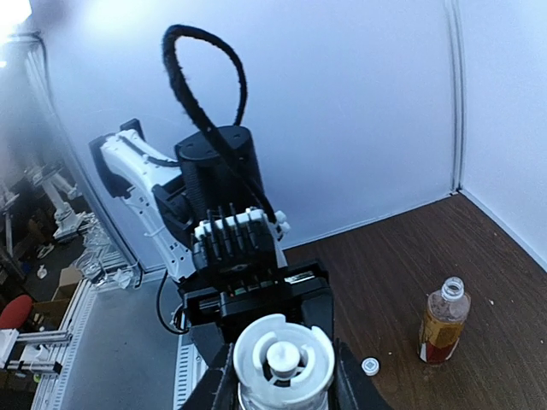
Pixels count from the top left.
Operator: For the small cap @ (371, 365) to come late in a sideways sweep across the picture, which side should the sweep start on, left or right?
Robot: left
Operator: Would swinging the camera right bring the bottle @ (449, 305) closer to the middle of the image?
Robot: yes
